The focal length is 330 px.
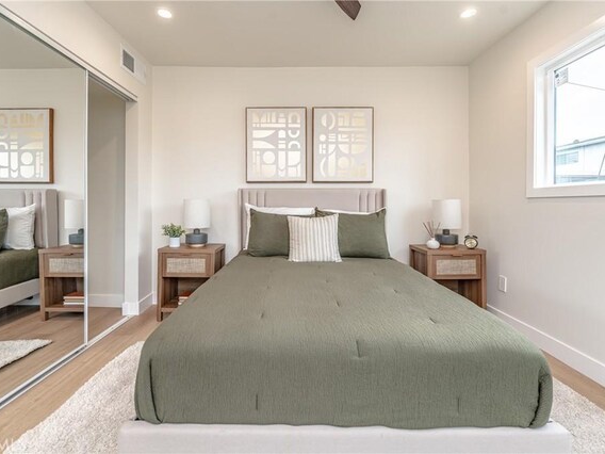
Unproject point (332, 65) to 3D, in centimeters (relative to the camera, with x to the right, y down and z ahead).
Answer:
(32, -173, 354)

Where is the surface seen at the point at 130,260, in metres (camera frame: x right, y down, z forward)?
(-1.74, 0.34, 3.32)

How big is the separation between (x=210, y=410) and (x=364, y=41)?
3.13 meters

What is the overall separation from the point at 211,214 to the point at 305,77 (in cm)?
181

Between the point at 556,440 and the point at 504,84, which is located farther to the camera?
the point at 504,84

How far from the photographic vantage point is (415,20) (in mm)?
2718

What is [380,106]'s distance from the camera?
361 cm

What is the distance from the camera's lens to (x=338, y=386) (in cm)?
119

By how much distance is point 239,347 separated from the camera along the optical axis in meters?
1.21

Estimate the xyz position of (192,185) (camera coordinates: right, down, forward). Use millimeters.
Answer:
(-1207, -449, 3599)

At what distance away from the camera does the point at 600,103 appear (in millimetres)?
2235

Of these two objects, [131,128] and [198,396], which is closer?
[198,396]

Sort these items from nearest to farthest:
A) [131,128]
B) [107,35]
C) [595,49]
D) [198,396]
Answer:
[198,396] < [595,49] < [107,35] < [131,128]

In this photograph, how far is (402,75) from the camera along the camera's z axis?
3.60 m

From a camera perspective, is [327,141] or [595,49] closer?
[595,49]

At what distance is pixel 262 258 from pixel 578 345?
2.35 meters

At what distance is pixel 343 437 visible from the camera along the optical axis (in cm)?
118

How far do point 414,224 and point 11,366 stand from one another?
3.55 m

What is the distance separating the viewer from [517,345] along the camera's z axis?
1234 mm

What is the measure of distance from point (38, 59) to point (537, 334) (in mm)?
4023

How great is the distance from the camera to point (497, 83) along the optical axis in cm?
310

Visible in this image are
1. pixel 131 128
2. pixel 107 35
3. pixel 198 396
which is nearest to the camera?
pixel 198 396

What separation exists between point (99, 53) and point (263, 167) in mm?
1701
